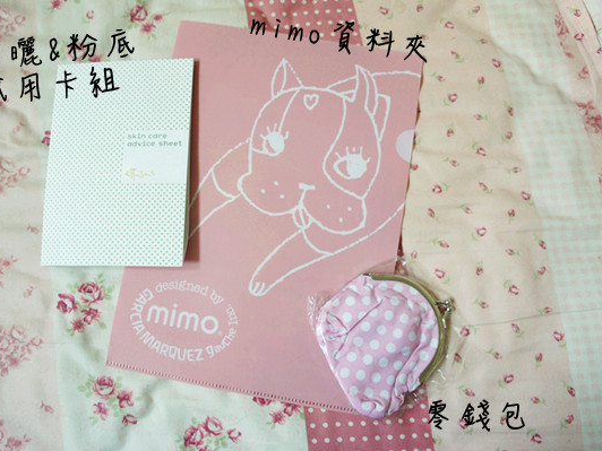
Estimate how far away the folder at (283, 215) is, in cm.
43.2
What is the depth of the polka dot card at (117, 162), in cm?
44.0
